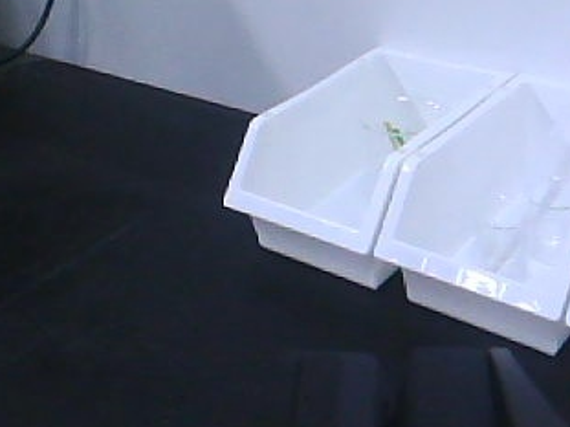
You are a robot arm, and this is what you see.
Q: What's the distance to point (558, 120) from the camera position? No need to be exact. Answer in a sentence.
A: Point (558, 120) lies at roughly 79 cm from the camera.
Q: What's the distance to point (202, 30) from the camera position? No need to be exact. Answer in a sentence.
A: Point (202, 30) lies at roughly 107 cm from the camera.
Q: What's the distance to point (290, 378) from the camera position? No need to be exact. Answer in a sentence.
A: Point (290, 378) lies at roughly 10 cm from the camera.
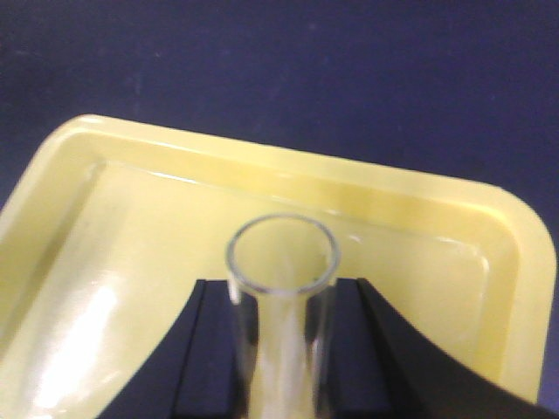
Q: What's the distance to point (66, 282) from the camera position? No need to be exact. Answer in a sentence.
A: Point (66, 282) lies at roughly 32 cm from the camera.
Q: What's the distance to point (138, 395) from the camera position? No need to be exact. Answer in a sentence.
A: Point (138, 395) lies at roughly 7 cm from the camera.
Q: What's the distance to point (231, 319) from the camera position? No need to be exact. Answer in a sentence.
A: Point (231, 319) lies at roughly 9 cm from the camera.
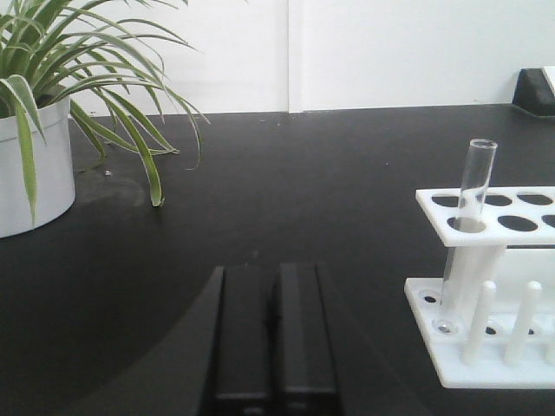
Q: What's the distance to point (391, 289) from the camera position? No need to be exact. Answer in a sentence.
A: Point (391, 289) lies at roughly 37 cm from the camera.
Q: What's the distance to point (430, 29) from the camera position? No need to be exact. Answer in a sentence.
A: Point (430, 29) lies at roughly 80 cm from the camera.
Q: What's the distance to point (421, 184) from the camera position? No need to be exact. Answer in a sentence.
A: Point (421, 184) lies at roughly 56 cm from the camera.
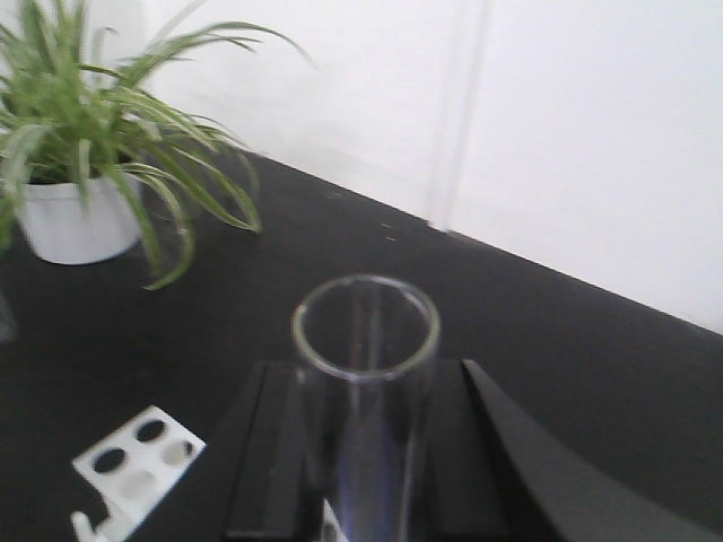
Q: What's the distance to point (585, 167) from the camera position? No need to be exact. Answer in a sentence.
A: Point (585, 167) lies at roughly 72 cm from the camera.
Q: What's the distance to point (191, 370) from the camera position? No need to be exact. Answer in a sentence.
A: Point (191, 370) lies at roughly 61 cm from the camera.
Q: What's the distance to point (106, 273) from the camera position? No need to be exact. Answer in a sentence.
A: Point (106, 273) lies at roughly 75 cm from the camera.
